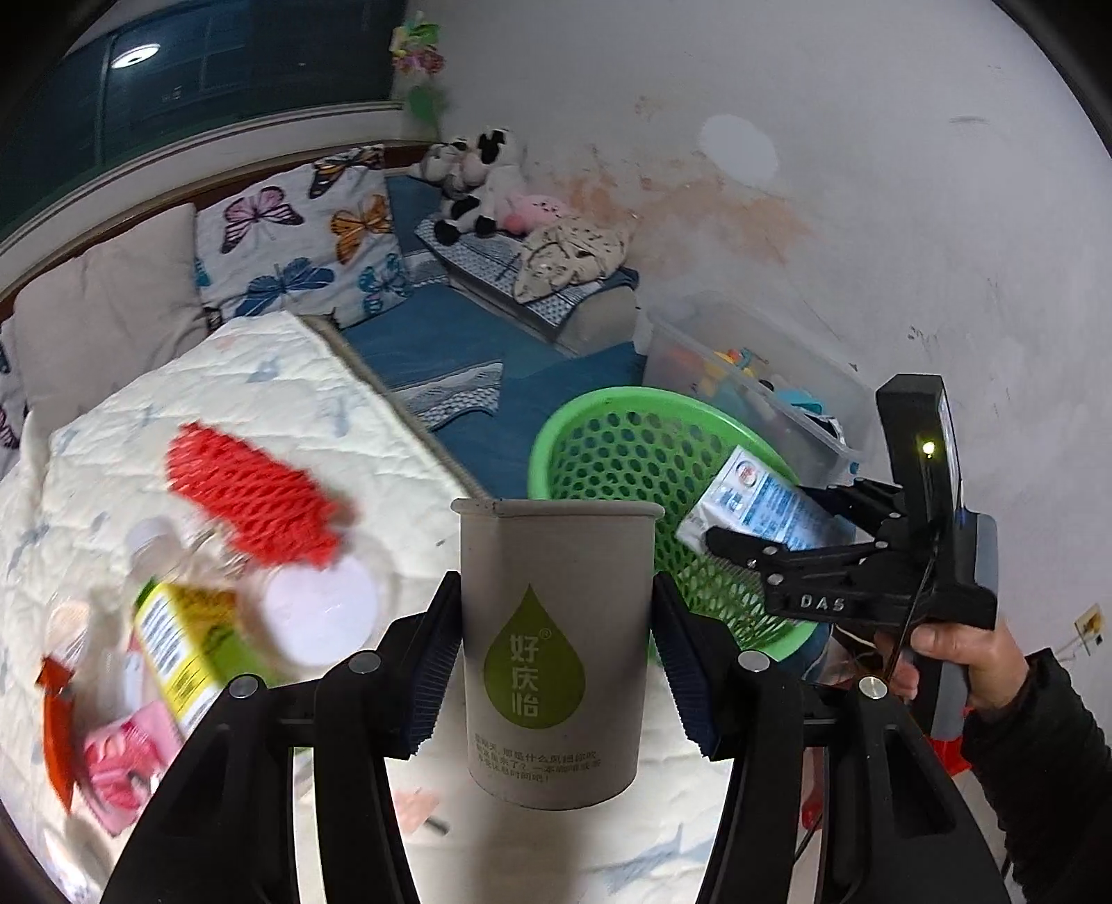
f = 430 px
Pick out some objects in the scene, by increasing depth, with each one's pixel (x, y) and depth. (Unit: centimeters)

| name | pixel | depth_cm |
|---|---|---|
| red foam fruit net | [274, 513] | 17.9 |
| white round lid | [311, 616] | 20.7 |
| green plastic basket | [664, 448] | 43.2 |
| clear plastic storage box | [744, 379] | 58.2 |
| butterfly print pillow | [317, 237] | 81.3 |
| black white plush toy | [496, 158] | 94.0 |
| black white plush toy | [441, 164] | 99.5 |

